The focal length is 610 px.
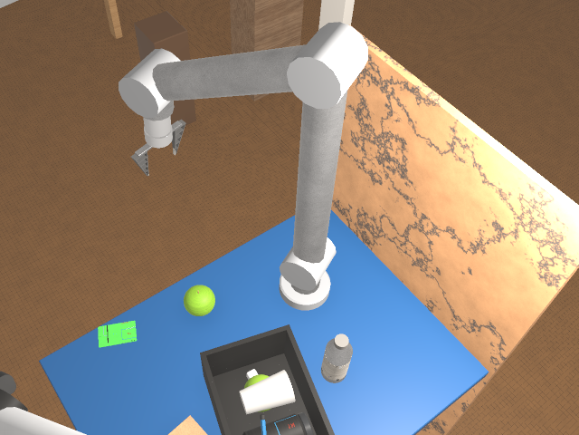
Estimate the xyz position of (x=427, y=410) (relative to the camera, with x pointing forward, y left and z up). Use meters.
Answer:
(1.351, -0.305, -0.427)

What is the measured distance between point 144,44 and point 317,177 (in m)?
1.723

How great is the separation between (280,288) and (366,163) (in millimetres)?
368

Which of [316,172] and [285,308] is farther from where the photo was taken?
[285,308]

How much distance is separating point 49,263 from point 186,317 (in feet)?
3.959

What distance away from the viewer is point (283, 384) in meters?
1.221

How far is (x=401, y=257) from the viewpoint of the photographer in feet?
4.915

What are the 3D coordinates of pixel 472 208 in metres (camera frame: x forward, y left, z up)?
(1.196, -0.358, 0.017)

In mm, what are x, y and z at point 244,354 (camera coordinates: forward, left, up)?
(1342, 98, -301)

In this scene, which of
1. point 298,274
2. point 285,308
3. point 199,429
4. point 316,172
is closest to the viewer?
point 316,172

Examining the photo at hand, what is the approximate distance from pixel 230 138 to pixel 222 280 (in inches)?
58.20

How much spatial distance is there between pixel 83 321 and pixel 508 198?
171.6cm

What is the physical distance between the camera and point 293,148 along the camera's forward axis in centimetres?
288.3

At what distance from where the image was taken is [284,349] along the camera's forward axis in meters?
1.397

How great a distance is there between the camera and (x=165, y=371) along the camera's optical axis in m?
1.377

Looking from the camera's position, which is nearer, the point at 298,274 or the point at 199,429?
the point at 199,429

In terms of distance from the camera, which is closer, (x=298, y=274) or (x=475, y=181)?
(x=475, y=181)

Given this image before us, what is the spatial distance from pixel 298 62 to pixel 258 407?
678 millimetres

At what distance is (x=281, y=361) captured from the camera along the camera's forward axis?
1402mm

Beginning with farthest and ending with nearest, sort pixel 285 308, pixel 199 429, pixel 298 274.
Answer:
pixel 285 308 → pixel 298 274 → pixel 199 429

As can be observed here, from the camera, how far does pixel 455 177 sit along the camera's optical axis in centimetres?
119.4

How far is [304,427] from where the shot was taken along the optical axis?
4.073 ft

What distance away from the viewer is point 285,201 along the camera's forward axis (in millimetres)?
2684
